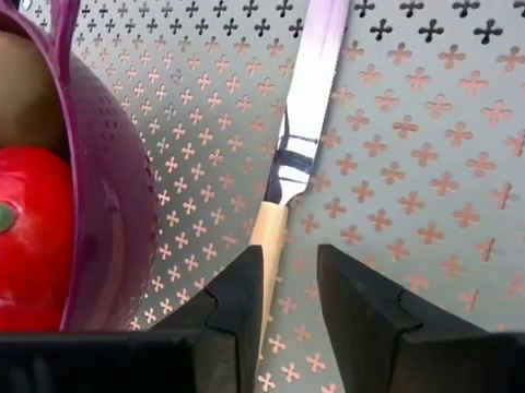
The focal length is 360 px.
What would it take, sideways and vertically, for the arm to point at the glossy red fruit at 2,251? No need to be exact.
3 in left and 1 in up.
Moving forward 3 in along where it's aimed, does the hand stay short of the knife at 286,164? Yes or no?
No.
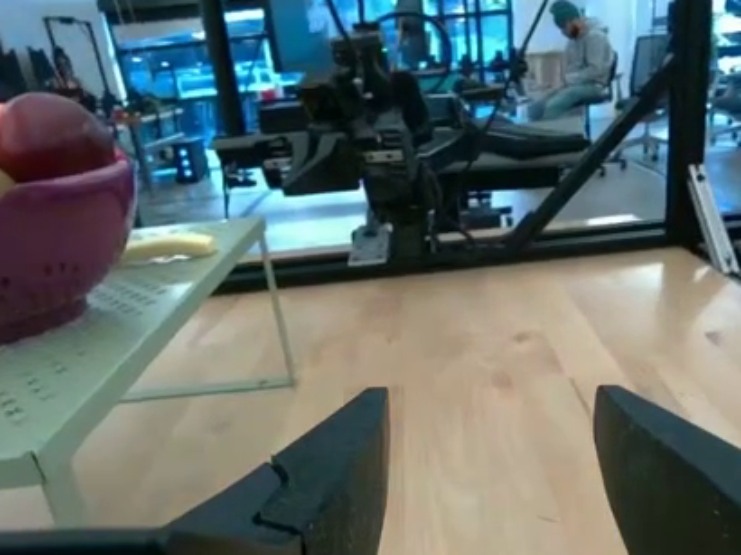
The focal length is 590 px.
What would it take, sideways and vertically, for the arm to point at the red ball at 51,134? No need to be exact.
7 in left and 2 in up.
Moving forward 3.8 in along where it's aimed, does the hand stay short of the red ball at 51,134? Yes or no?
Yes.
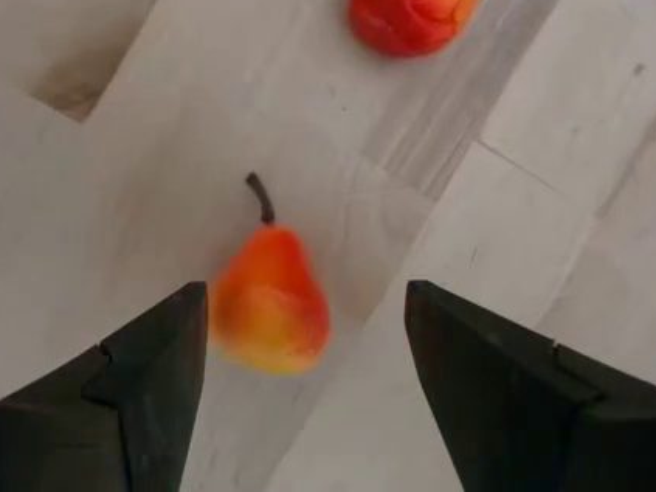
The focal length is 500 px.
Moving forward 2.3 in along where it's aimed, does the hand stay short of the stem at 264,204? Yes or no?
No.
